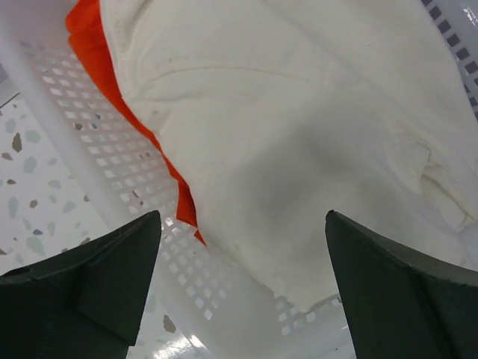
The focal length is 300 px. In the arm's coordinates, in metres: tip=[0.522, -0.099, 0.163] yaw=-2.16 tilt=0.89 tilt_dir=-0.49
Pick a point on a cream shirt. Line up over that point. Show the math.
Cream shirt: pixel (299, 127)
Going straight down, the gripper lands at: (253, 210)
Offset right in the picture ≈ 0.031 m
Offset up in the picture ≈ 0.056 m
Picture right, in the arm's axes = (cos(yaw), sin(yaw)) = (cos(-2.16), sin(-2.16)) = (-0.556, -0.831)
Picture up, in the arm's axes = (-sin(yaw), cos(yaw)) = (0.831, -0.556)
Move = offset right × picture right + offset up × picture up = 0.031 × (-0.556, -0.831) + 0.056 × (0.831, -0.556) = (0.029, -0.057) m
Goal = tip + move = (0.522, -0.099) + (0.029, -0.057) = (0.551, -0.156) m
Distance to move = √(0.029² + (-0.057)²) = 0.064 m
Lined up before moving (within 0.02 m)? 0.064 ≥ 0.02, so no
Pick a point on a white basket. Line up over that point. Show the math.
White basket: pixel (90, 143)
Going straight down, the gripper lands at: (253, 210)
Offset right in the picture ≈ -0.116 m
Offset up in the picture ≈ 0.048 m
Picture right, in the arm's axes = (cos(yaw), sin(yaw)) = (cos(-2.16), sin(-2.16)) = (-0.556, -0.831)
Picture up, in the arm's axes = (-sin(yaw), cos(yaw)) = (0.831, -0.556)
Move = offset right × picture right + offset up × picture up = -0.116 × (-0.556, -0.831) + 0.048 × (0.831, -0.556) = (0.104, 0.070) m
Goal = tip + move = (0.522, -0.099) + (0.104, 0.070) = (0.626, -0.029) m
Distance to move = √(0.104² + 0.070²) = 0.125 m
Lined up before moving (within 0.02 m)? 0.125 ≥ 0.02, so no
